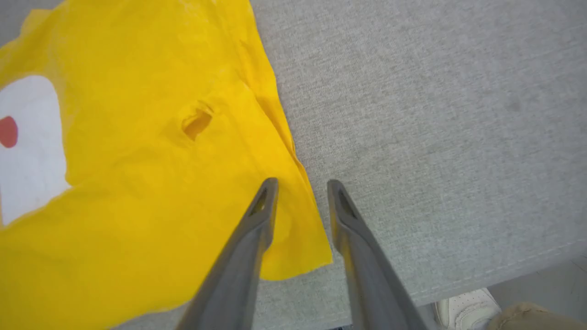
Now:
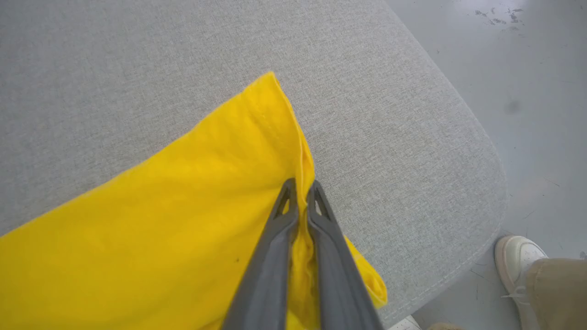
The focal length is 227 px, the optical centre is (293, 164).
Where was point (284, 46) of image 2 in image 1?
out of view
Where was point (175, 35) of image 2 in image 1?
out of view
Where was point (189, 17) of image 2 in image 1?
out of view
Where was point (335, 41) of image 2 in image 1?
out of view
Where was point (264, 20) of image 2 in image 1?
out of view
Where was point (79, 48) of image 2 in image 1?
out of view
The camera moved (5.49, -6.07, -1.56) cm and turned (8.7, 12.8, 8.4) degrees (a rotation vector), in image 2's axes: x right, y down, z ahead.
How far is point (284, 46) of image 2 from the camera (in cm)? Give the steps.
Match in image 1: out of view, so can't triangulate
Depth by eye ≈ 19.4 cm
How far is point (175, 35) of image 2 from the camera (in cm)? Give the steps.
Match in image 1: out of view, so can't triangulate
Depth by eye ≈ 18.7 cm
